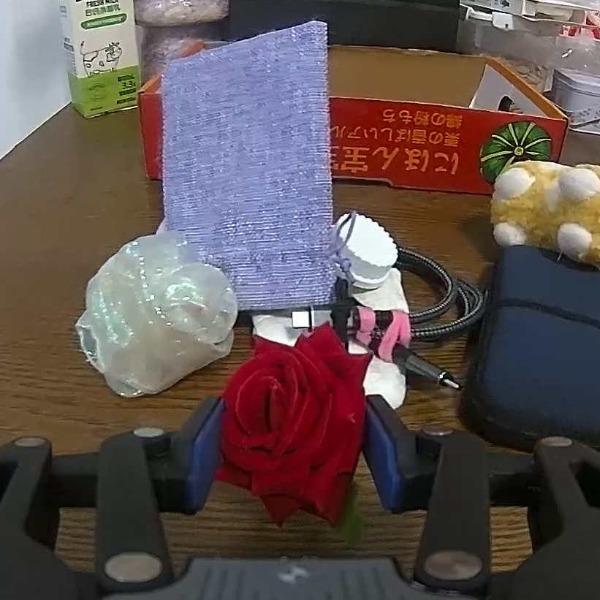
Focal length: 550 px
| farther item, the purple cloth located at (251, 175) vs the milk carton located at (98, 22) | The milk carton |
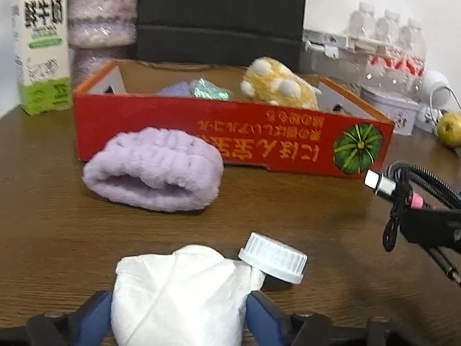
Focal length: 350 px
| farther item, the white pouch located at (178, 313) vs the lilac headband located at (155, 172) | The lilac headband |
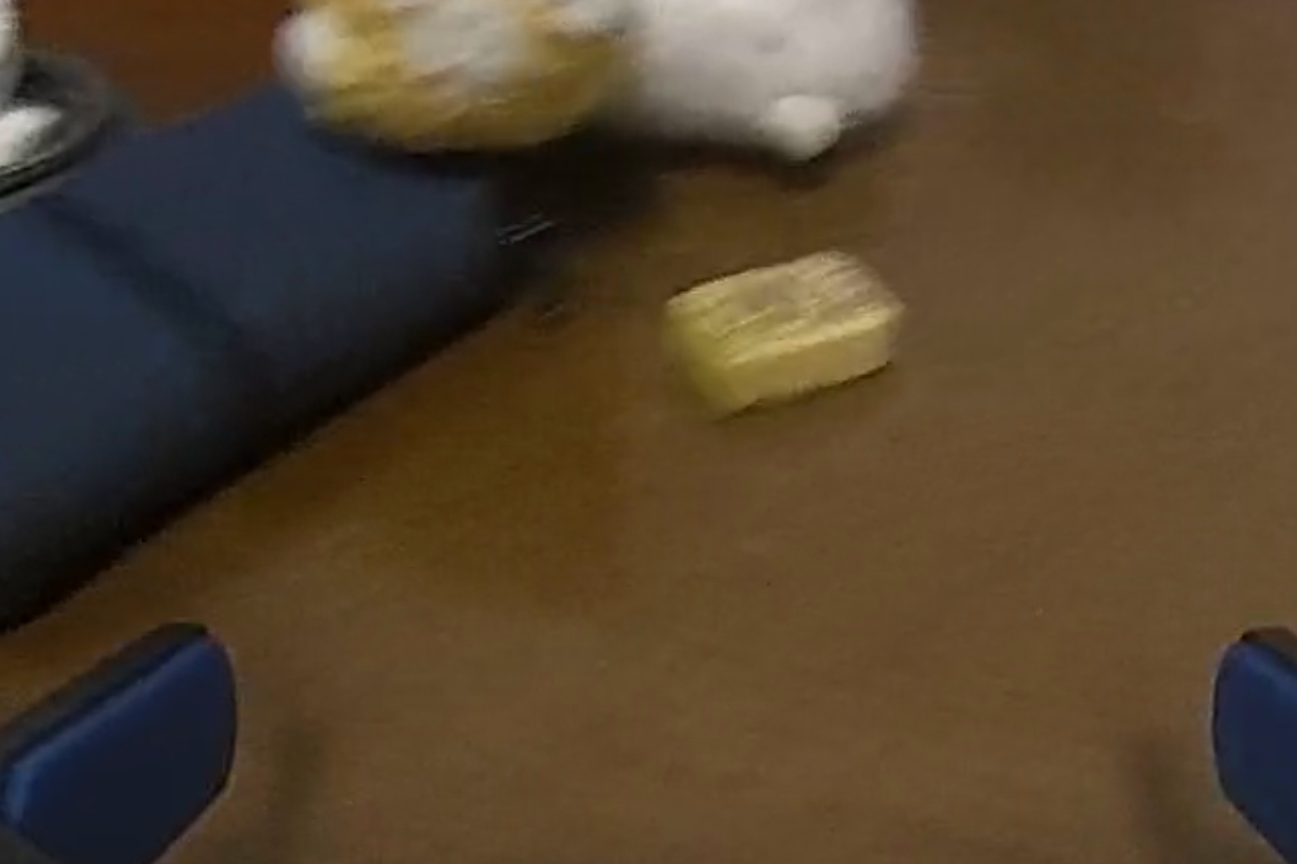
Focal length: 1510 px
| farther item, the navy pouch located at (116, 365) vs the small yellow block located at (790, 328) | The small yellow block |
